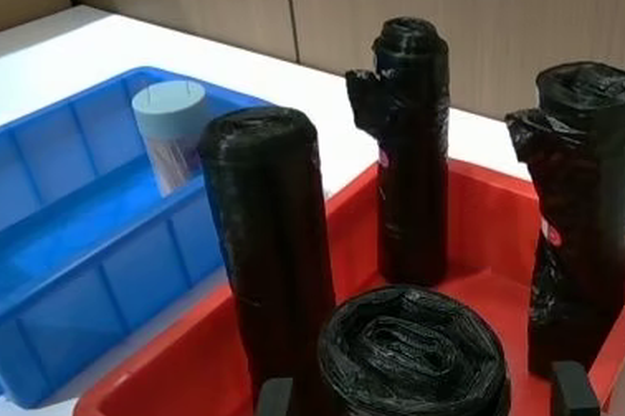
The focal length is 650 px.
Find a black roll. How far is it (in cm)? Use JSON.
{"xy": [412, 410], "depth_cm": 14.4}
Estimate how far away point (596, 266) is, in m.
0.304
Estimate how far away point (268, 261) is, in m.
0.260
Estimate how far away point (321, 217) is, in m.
0.267
